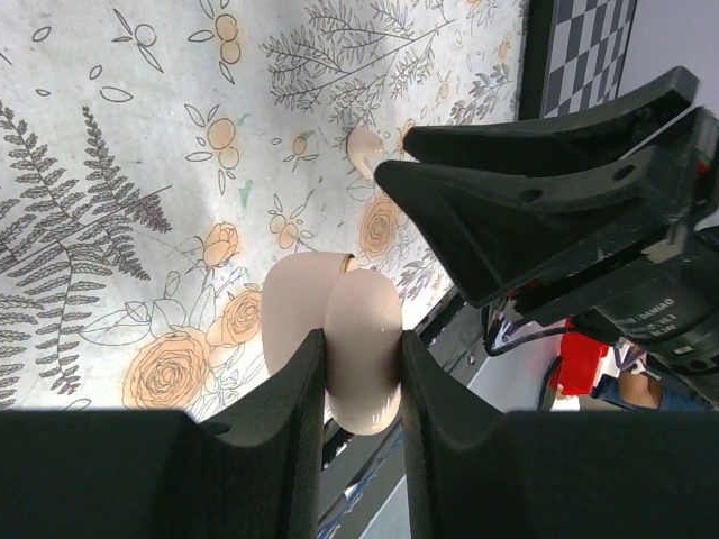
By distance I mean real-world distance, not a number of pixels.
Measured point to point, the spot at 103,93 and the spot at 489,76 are 28.0 centimeters apart.
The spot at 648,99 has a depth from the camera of 17.5 centimeters.
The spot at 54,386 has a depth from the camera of 16.1 centimeters.
